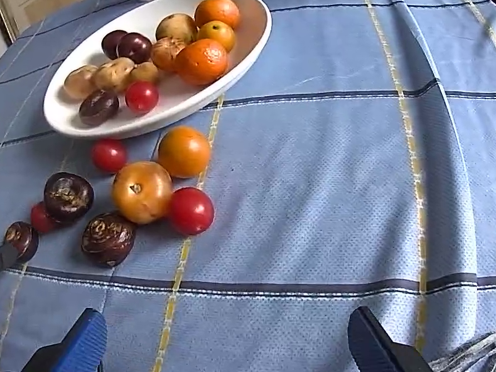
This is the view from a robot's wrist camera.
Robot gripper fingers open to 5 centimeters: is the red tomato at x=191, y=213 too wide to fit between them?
no

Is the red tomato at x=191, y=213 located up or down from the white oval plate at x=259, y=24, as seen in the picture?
down

